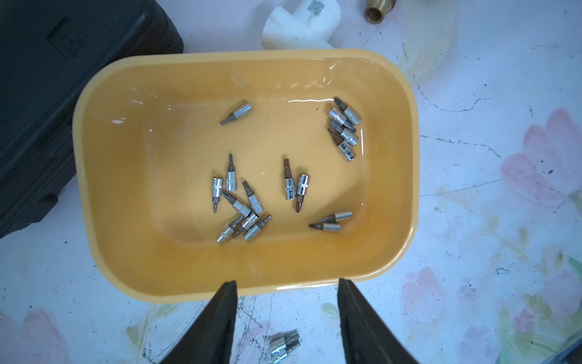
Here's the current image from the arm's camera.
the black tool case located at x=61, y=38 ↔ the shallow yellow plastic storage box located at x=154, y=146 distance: 0.087 metres
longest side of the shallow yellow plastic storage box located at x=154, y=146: 0.243 metres
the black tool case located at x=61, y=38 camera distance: 0.133 metres
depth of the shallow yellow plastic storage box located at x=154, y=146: 0.197 metres
